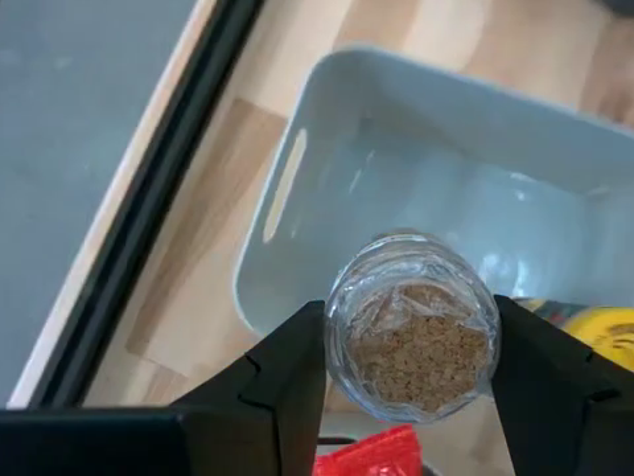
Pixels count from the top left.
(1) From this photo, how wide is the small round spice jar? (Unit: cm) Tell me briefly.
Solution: It's about 4.0 cm across.
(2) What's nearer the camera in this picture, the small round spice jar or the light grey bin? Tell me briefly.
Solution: Pretty sure it's the small round spice jar.
